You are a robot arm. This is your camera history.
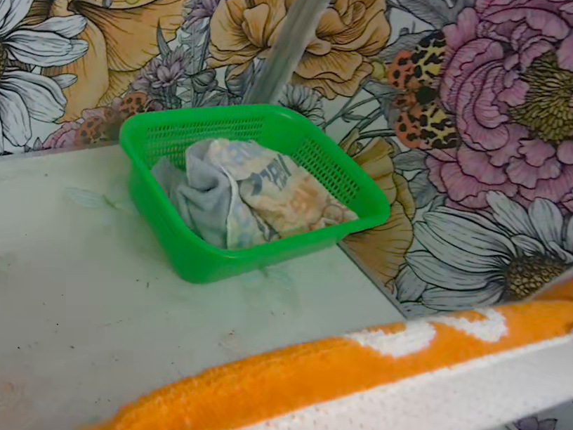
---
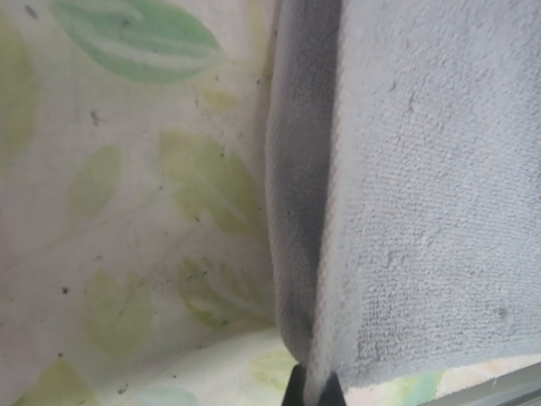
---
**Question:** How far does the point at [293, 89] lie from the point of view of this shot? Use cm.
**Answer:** 9.3 centimeters.

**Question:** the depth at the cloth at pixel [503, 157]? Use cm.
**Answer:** 9.7 centimeters.

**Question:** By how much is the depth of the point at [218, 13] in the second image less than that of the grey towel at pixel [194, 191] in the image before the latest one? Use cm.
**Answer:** 52.6 centimeters.

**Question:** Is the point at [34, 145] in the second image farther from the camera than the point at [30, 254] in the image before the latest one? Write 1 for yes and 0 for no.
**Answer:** 0

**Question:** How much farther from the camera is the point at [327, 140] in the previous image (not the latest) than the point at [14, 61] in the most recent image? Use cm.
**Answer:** 75.7 centimeters.

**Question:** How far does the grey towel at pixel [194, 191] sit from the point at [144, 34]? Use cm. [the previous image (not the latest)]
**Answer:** 25.0 centimeters.

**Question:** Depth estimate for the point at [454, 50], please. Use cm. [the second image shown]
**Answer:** 8.7 centimeters.

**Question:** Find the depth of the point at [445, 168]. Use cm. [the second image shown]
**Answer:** 9.5 centimeters.

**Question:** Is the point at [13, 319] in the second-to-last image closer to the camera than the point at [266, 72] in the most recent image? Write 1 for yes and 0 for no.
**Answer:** 0

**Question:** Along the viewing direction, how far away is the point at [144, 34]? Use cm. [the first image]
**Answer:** 68.1 centimeters.

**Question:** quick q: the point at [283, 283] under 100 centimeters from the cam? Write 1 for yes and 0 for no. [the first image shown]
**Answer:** 1

